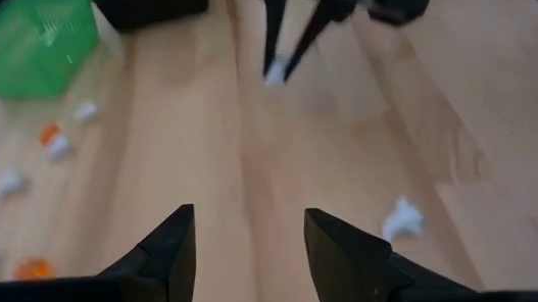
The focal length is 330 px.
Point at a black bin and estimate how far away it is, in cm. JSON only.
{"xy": [137, 3], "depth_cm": 40.7}
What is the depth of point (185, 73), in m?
0.368
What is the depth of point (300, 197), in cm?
25.3
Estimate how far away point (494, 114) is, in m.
0.272
